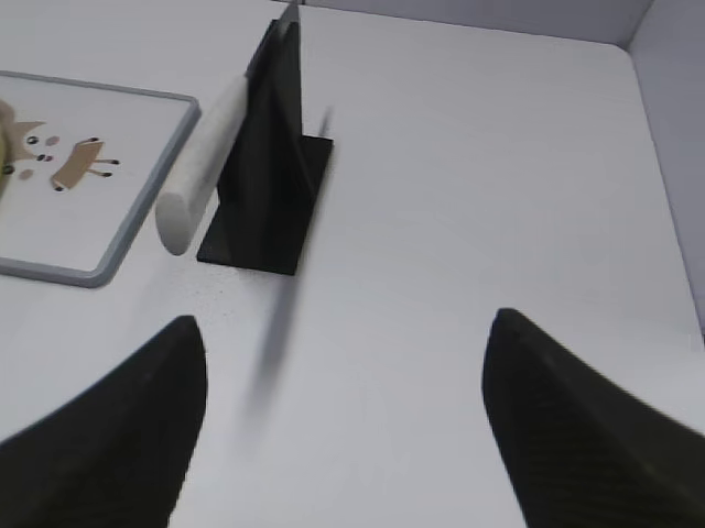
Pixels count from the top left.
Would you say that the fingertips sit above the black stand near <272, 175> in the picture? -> no
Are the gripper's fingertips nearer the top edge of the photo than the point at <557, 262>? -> no
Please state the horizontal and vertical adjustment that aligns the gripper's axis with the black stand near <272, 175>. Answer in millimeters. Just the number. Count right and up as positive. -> (-53, -49)
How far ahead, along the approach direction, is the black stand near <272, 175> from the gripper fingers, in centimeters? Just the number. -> 29.6
